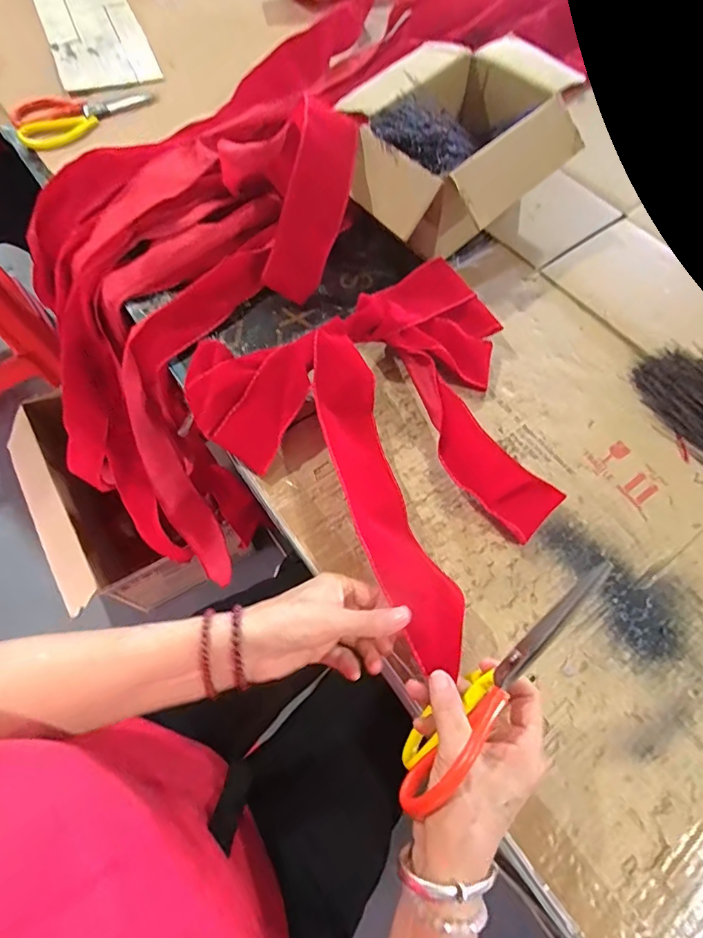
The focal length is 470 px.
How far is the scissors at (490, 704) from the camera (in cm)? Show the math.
Edges: (602, 562), (420, 820)
Actual span across the line of sight ≈ 21.2 cm
Apparent span = √((602 − 420)² + (820 − 562)²) = 316 px
Distance = focal length × actual span / apparent span = 470 × 21.2 / 316 = 31.5 cm
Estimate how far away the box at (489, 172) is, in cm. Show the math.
Edges: (357, 146), (583, 146)
Actual span across the line of sight ≈ 27.7 cm
Apparent span = 583 − 357 = 226 px
Distance = focal length × actual span / apparent span = 470 × 27.7 / 226 = 57.6 cm
